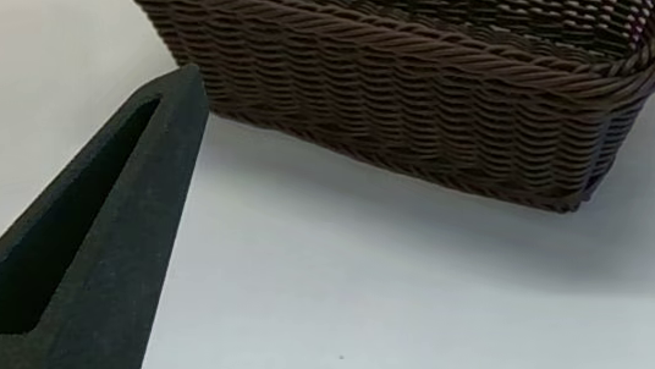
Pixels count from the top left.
The scene depth at the surface at column 171, row 290 is 0.36 m.
distance from the surface at column 339, row 330 to the surface at column 238, row 171 is roughly 0.11 m
The camera is separated from the surface at column 530, row 265 by 0.35 m.
